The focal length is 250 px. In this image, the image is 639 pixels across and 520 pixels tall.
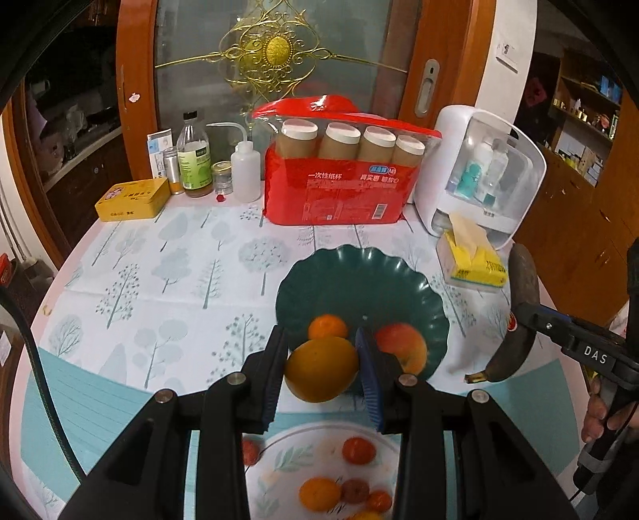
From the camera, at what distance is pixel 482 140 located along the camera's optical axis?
41.0 centimetres

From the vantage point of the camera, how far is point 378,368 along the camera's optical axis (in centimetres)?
8.3

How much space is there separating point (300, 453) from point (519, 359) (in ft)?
0.791

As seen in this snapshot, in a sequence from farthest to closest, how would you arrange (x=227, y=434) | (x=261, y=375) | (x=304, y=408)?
(x=304, y=408) > (x=261, y=375) > (x=227, y=434)

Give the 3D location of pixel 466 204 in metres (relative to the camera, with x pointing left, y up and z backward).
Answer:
(-0.292, 0.131, -0.406)

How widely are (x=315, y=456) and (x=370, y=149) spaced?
436mm

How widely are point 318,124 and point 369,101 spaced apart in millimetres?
283

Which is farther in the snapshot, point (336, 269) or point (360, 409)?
point (336, 269)

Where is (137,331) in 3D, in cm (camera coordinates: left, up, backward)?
(25.4, -8.5, -27.1)

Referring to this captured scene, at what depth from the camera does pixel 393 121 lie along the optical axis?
1.130ft

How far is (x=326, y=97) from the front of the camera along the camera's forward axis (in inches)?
12.57

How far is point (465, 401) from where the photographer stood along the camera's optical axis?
6.2cm

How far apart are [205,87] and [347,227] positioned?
481mm

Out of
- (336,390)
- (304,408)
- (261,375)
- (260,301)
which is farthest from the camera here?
(260,301)

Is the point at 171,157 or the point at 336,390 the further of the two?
the point at 171,157

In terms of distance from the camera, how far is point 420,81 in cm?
41.3

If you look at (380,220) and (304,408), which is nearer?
(304,408)

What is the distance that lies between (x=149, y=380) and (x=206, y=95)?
590 mm

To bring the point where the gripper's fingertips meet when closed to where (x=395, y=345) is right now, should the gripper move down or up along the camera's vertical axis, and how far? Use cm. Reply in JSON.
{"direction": "down", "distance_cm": 4.4}

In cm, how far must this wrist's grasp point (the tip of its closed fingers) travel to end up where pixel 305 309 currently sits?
19.9

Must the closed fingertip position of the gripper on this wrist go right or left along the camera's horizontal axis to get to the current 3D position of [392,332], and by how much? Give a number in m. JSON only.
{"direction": "right", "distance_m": 0.082}

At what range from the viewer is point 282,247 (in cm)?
42.0

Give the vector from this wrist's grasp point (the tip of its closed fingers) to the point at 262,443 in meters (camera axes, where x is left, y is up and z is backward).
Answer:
(0.059, -0.149, -0.081)

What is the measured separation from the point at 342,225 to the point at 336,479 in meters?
0.429

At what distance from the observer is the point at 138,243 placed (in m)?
0.385

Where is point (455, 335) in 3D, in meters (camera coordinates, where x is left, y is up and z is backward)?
(-0.216, -0.100, -0.332)

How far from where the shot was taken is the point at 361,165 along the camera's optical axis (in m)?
0.371
